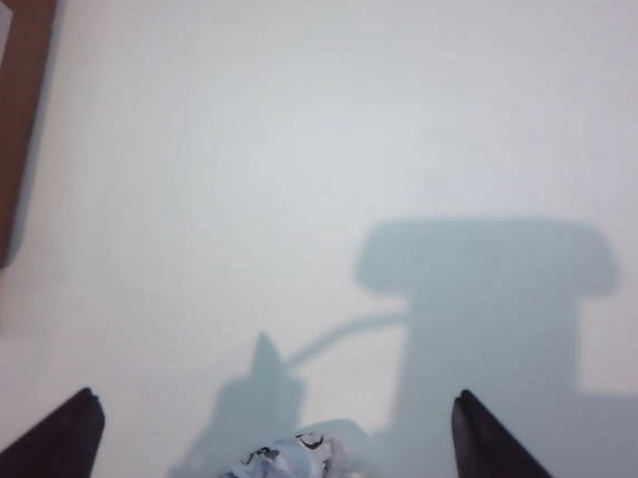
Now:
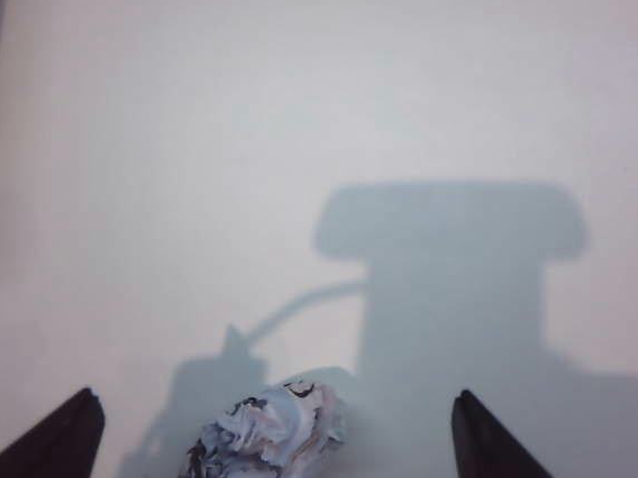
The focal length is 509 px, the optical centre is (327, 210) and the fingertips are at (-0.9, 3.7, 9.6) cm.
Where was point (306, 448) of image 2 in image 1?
out of view
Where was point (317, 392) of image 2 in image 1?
[326, 444]
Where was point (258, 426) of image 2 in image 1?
[270, 475]
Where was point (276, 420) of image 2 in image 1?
[287, 471]
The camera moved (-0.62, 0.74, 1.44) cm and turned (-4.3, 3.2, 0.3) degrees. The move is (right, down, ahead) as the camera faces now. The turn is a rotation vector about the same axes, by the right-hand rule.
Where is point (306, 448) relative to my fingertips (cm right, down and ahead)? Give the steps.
In image 1: out of view, so can't triangulate
Depth ~ 14.6 cm
Right of the camera = (x - centre x) * depth / focal length = (306 - 327) * 14.6 / 509 = -0.6 cm
Down from the camera = (y - centre y) * depth / focal length = (448 - 210) * 14.6 / 509 = 6.8 cm
From the fingertips = (right, down, depth) - fingertips = (-0.6, 6.8, 14.6) - (-0.9, 3.7, 9.6) = (0.3, 3.1, 5.0) cm
Between the fingers? no
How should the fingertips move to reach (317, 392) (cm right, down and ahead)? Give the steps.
In image 1: (326, 444)
Lens distortion: small
With the camera's turn undone = (326, 444) rotated by (4.3, -3.2, -0.3) degrees = (299, 400)
Parallax in x = 299 - 317 = -18 px
Pixels from centre = 299 - 327 = -28 px
Depth = (focal length * move right - pixels from centre * move ahead) / parallax = (509 * (-0.62) - (-28) * 1.44) / (-18) = (-315.58 - (-40.32)) / (-18) = -275.26 / (-18) = 15.3 cm
Right of the camera = (x - centre x) * depth / focal length = (317 - 327) * 15.3 / 509 = -0.3 cm
Down from the camera = (y - centre y) * depth / focal length = (392 - 210) * 15.3 / 509 = 5.5 cm
From the fingertips = (right, down, depth) - fingertips = (-0.3, 5.5, 15.3) - (-0.9, 3.7, 9.6) = (0.6, 1.8, 5.7) cm
Between the fingers? no
